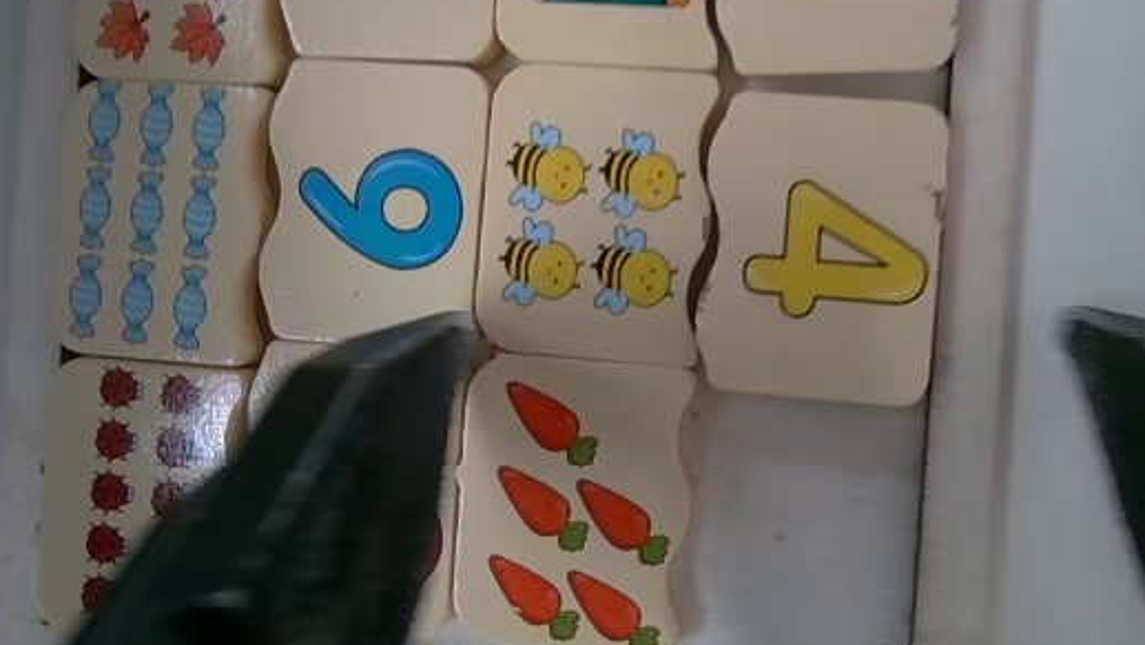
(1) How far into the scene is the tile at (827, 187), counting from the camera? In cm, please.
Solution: About 10.1 cm.
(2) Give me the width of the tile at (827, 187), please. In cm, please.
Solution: About 2.5 cm.
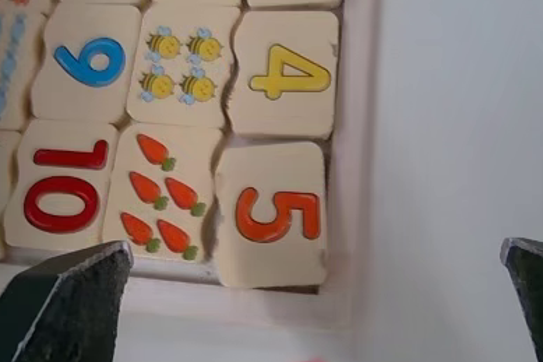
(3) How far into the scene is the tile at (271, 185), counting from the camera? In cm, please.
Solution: About 14.0 cm.
